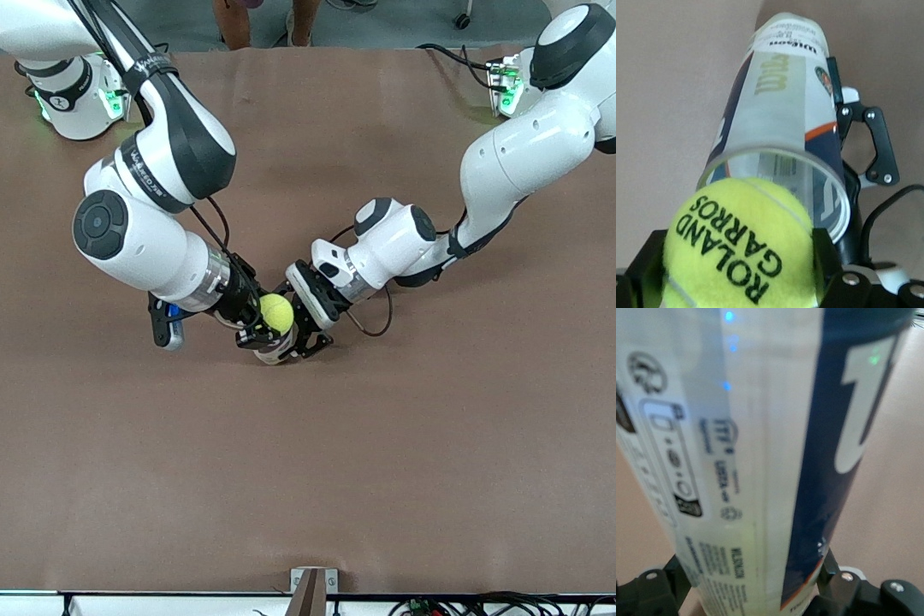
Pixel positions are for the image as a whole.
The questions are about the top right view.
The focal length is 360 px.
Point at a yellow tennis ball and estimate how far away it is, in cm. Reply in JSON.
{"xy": [739, 255], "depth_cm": 12.2}
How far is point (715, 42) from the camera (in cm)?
35.2
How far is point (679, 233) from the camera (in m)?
0.13
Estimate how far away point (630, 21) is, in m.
0.35
